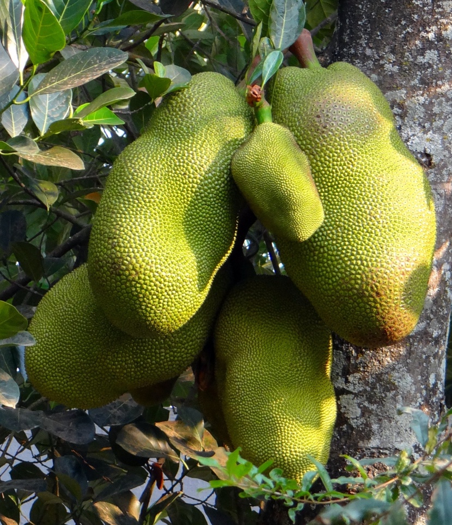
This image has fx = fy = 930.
The longest measurement of the green jackfruit at (358,206) is around 0.41 meters.
At its longest, the glossy leaf at (81,69) measures roughly 0.14 meters.
The breadth of the green jackfruit at (358,206) is about 0.23 meters.
